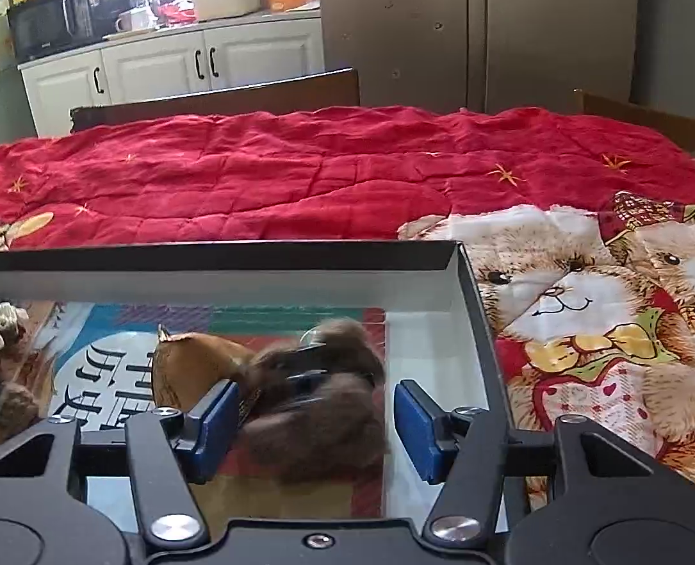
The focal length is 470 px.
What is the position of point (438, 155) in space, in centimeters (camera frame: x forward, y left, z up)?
(40.0, -8.0, 11.0)

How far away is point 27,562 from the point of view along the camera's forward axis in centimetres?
4.0

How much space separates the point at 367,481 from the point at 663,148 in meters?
0.450

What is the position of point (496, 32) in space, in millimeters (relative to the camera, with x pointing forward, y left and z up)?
(1122, -412, 671)

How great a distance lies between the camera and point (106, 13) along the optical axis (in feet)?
5.084

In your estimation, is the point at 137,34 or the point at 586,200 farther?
the point at 137,34

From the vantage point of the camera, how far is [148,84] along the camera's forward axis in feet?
5.308

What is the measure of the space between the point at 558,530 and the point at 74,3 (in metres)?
2.082

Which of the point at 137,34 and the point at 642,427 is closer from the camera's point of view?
the point at 642,427

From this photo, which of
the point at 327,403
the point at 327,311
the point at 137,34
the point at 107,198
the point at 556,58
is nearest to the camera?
the point at 327,403

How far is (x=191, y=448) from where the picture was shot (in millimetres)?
87

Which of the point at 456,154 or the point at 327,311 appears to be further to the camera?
the point at 456,154

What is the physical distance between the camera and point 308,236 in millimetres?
299

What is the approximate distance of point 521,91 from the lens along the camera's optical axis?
1.208m

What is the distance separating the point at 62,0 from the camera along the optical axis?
1399 mm

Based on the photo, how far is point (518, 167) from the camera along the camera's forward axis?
1.207 ft

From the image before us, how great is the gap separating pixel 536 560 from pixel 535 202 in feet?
1.010

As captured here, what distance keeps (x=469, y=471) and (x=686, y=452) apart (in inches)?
6.06

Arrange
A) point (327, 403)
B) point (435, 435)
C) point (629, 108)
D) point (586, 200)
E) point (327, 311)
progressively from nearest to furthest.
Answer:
point (435, 435) < point (327, 403) < point (327, 311) < point (586, 200) < point (629, 108)

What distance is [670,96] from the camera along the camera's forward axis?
1043 mm

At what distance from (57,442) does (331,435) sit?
92mm

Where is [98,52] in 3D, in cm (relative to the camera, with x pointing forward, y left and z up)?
(153.7, 96.7, 90.6)

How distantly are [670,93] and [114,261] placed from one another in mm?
1416
